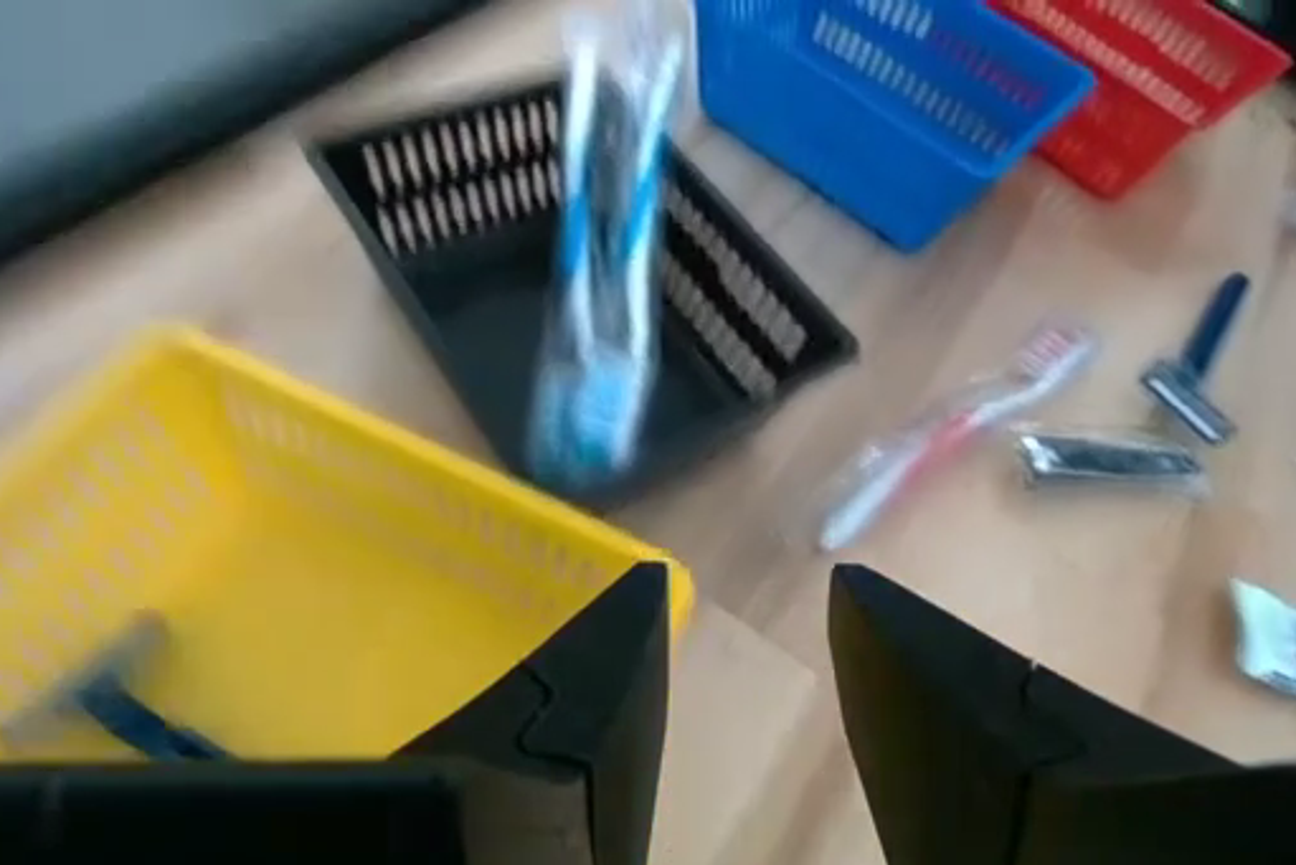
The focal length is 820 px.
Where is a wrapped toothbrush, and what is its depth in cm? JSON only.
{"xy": [609, 232], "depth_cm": 26.8}
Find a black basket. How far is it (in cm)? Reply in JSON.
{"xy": [475, 341], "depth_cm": 29.1}
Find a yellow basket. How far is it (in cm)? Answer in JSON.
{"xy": [168, 559], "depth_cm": 22.7}
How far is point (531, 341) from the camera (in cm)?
29.6
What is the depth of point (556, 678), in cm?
7.3
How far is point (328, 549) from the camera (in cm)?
24.1
